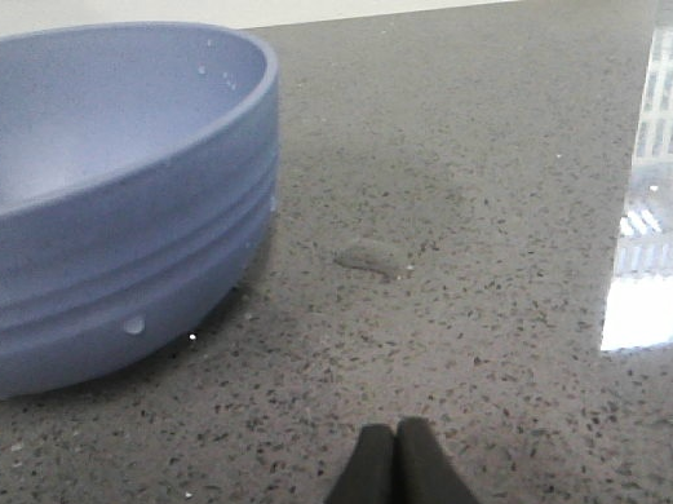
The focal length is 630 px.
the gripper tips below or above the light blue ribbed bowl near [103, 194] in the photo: below
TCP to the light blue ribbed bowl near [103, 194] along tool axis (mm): 26
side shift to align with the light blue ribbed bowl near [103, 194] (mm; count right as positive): -58
